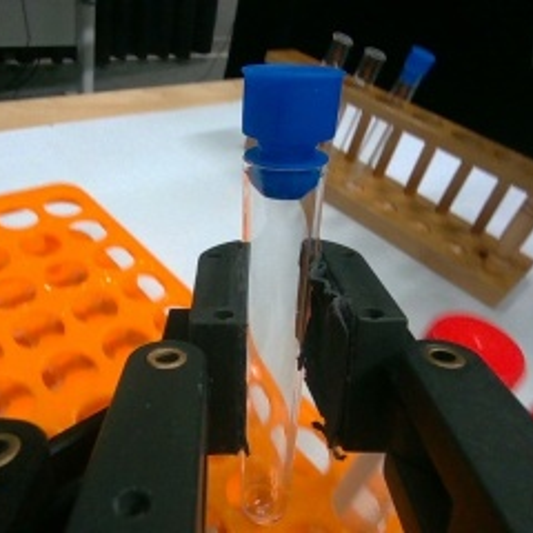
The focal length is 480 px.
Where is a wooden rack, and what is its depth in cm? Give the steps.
Position in the image: (478, 258)
Edges: (411, 253), (468, 131)
Span in pixels = sqrt((468 - 411)**2 + (253 - 131)**2) = 135 px
Real span ~ 9.0 cm
Distance from the camera = focal length * real span / span in pixels = 480 * 9.0 / 135 = 32.0 cm
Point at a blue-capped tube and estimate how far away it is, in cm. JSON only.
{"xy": [292, 94], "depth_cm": 6.6}
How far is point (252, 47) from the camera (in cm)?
148.8
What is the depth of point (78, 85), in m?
1.795
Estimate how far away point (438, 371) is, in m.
0.068
